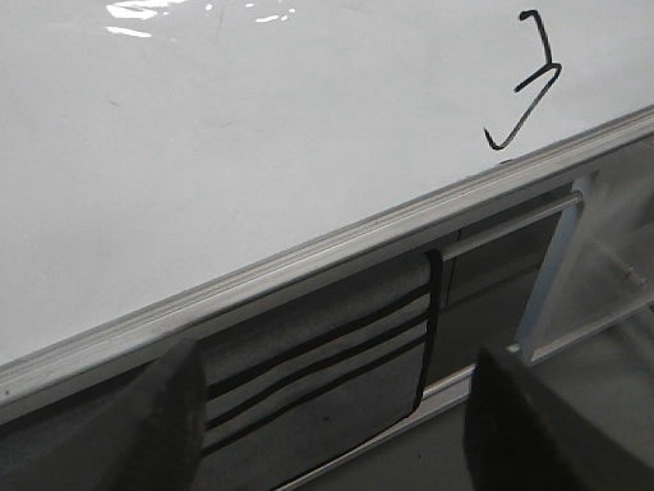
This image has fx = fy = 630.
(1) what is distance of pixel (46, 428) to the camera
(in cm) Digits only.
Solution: 41.9
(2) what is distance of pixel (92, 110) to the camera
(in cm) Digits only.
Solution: 29.5
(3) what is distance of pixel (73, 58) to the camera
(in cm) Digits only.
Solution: 28.6
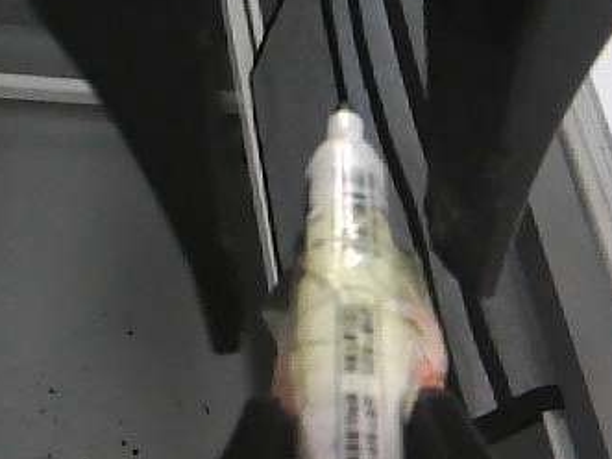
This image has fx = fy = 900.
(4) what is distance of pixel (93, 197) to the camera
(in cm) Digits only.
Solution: 117.9
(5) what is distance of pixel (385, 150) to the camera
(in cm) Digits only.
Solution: 56.4
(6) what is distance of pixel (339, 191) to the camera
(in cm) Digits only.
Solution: 14.7
